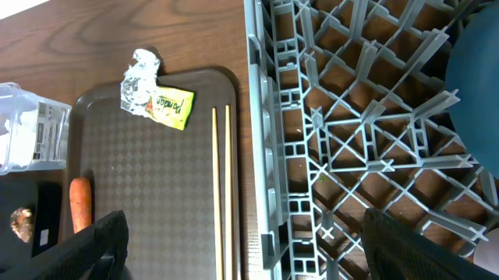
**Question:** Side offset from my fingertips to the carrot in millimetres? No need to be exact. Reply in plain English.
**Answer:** Estimate: 259 mm left.

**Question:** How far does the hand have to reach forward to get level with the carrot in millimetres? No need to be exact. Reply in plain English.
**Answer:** Something like 245 mm.

